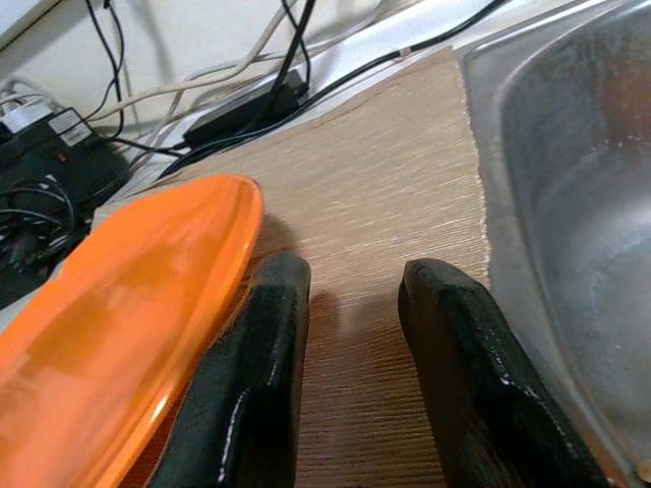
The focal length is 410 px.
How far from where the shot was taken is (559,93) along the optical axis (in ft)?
0.878

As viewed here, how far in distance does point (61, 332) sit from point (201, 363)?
21.7 cm

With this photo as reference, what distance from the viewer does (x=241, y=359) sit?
0.062 meters

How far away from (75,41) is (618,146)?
577mm

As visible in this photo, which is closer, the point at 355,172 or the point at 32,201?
the point at 355,172

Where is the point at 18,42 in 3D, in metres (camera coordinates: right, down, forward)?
(-0.390, -0.247, 0.510)

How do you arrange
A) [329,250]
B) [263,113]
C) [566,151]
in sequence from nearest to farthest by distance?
[329,250] → [566,151] → [263,113]

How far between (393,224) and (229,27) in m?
0.365

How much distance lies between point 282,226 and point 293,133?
0.152 meters

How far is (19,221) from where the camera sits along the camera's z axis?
1.412 ft

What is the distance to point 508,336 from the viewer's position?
0.067 m

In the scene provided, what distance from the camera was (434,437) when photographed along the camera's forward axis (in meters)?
0.083

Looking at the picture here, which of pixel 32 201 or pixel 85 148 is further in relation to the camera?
pixel 85 148

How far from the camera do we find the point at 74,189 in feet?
1.584

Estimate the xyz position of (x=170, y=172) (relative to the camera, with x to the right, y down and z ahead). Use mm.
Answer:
(-160, -67, 412)

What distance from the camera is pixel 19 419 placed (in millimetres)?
188

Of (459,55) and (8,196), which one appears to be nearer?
(459,55)

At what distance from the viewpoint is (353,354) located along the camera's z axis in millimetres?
125

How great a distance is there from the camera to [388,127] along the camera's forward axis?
0.844 ft

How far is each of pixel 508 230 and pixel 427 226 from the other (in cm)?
2.9

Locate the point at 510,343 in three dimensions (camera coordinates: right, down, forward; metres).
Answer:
(0.030, 0.017, 0.065)

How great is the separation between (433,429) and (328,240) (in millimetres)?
111

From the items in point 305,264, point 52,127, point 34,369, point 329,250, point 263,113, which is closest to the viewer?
point 305,264
